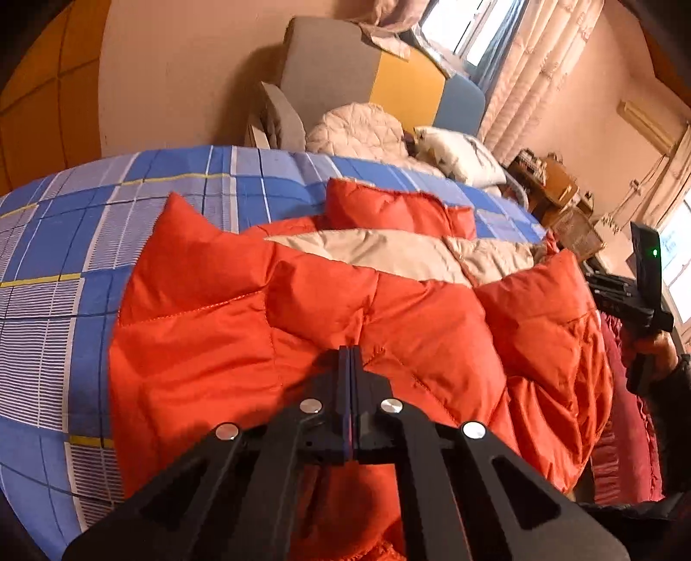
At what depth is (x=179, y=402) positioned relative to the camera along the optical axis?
0.093 m

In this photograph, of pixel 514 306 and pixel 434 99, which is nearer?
pixel 514 306

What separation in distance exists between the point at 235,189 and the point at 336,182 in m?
0.135

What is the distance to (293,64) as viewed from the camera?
0.691 meters

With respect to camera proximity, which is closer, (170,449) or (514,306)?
(170,449)

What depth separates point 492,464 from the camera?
49 mm

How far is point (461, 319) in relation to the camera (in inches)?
5.84

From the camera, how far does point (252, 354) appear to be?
115 millimetres

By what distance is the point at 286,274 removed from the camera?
0.133 metres

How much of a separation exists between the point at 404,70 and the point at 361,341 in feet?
4.005

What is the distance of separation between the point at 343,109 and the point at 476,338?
871mm

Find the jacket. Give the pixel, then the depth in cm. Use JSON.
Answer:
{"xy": [302, 328], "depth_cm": 12.6}

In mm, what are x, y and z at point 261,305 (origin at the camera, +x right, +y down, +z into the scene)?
(-42, 8, 128)

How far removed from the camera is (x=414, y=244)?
0.629ft

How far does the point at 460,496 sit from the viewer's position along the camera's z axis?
5.1 centimetres

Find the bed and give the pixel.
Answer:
[65, 242]

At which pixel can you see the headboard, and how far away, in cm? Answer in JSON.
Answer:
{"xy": [406, 82], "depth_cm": 87.8}

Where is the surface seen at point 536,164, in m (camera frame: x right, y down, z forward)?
(1.621, -1.066, 1.649)

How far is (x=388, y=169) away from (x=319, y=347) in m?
0.449

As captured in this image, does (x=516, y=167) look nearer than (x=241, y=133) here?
No
